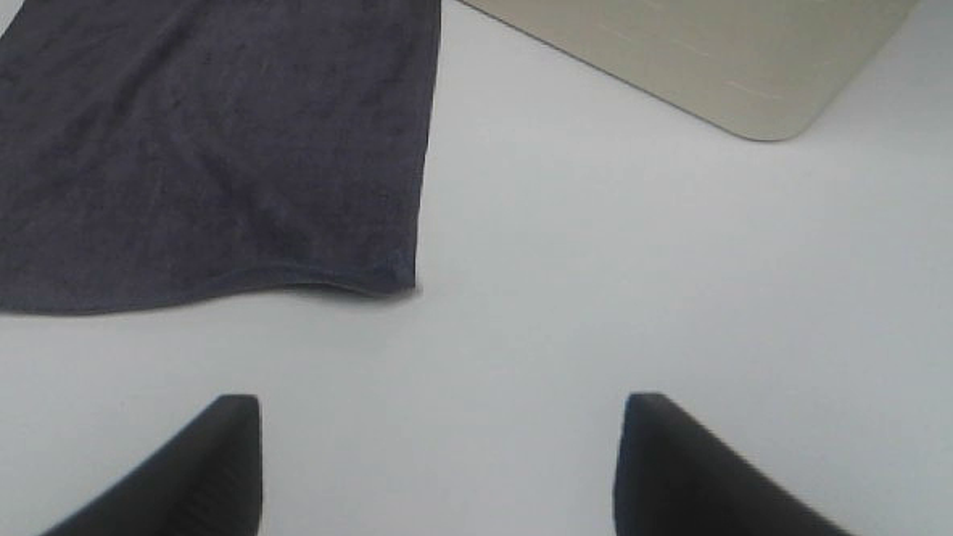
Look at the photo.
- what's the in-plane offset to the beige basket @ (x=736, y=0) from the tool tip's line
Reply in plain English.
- To face the beige basket head-on, the hand should translate 17.4 cm to the right and 3.7 cm up.
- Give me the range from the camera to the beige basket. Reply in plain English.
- The beige basket is at a depth of 45.2 cm.
